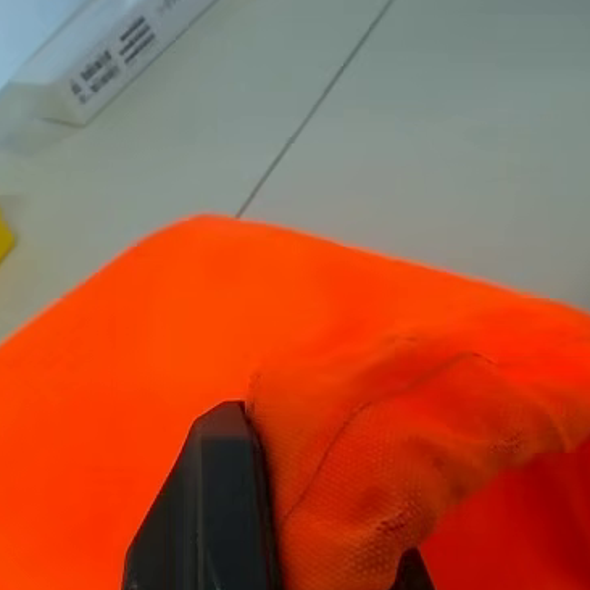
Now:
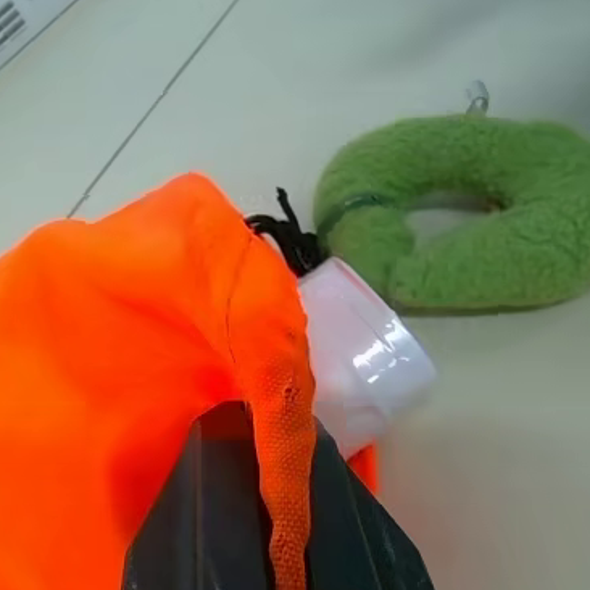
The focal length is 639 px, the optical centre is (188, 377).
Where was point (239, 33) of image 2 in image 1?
[395, 36]
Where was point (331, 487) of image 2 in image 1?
on the gripper
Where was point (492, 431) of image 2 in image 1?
out of view
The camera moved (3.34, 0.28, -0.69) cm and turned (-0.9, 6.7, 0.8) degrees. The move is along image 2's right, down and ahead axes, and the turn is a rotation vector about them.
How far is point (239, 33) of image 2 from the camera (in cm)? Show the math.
In image 1: (395, 36)
Lens distortion: too large to triangulate
Depth by eye ~ 29.7 cm
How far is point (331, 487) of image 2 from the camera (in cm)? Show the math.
In image 1: it moves with the camera, so can't triangulate
Depth by eye ~ 6.8 cm
